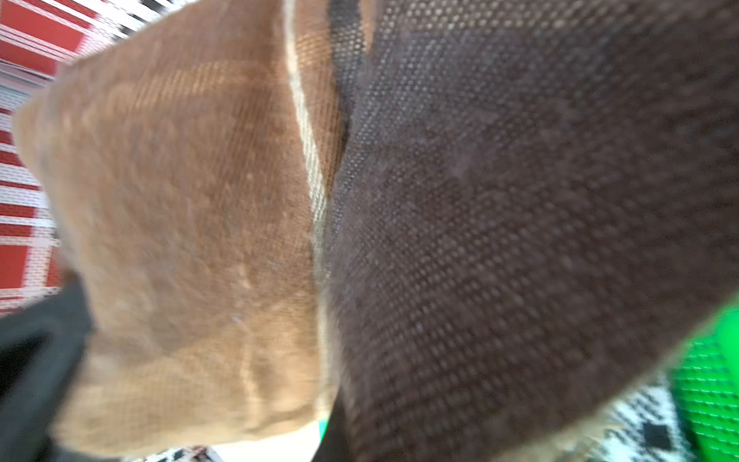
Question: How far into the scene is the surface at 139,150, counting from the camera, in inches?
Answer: 2.9 inches.

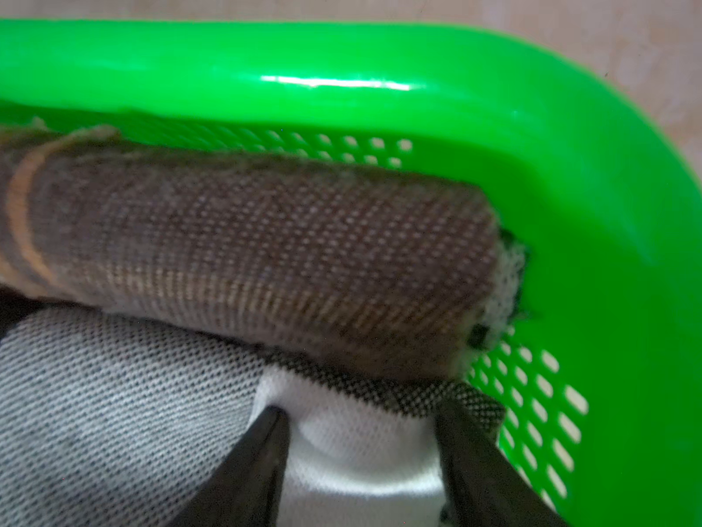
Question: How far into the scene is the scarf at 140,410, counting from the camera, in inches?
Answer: 3.7 inches.

